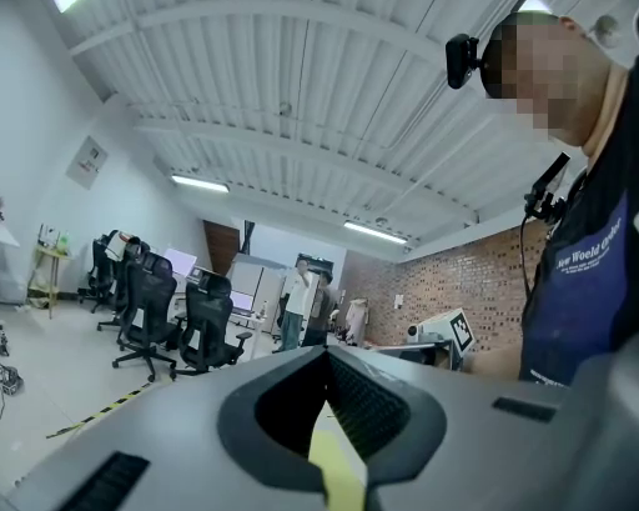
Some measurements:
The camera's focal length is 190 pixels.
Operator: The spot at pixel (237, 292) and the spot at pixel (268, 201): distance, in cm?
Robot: 195.4 centimeters
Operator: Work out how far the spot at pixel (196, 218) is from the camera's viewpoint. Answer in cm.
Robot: 506.5 centimeters
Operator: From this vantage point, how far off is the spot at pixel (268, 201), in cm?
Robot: 358.2 centimeters
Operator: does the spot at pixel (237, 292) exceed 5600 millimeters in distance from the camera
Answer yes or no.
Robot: no
